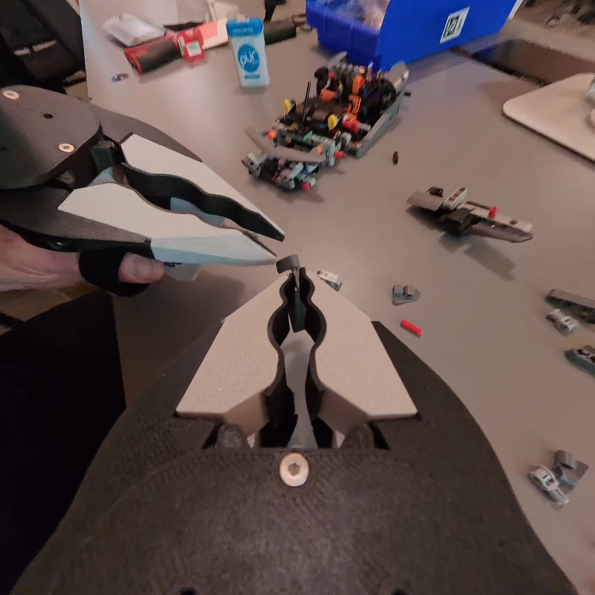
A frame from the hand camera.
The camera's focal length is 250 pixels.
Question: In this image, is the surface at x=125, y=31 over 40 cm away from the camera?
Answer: yes

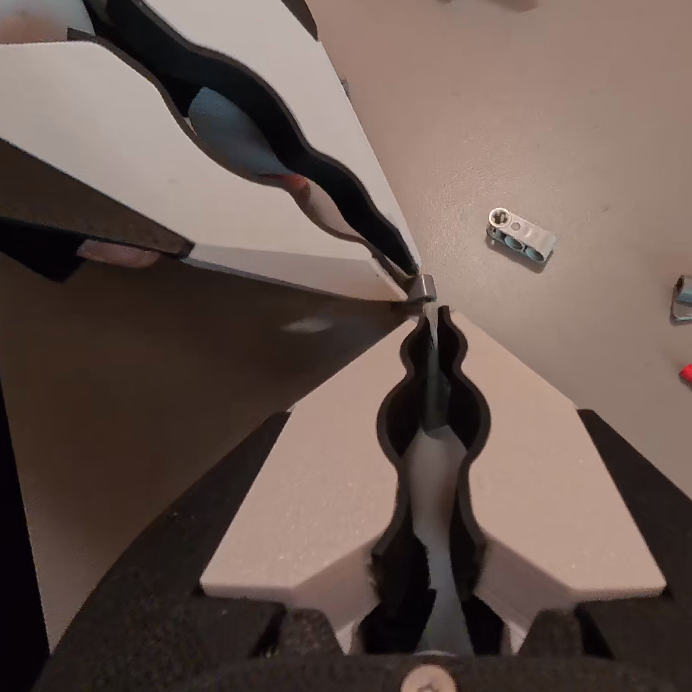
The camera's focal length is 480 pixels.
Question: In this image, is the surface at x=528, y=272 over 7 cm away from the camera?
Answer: yes

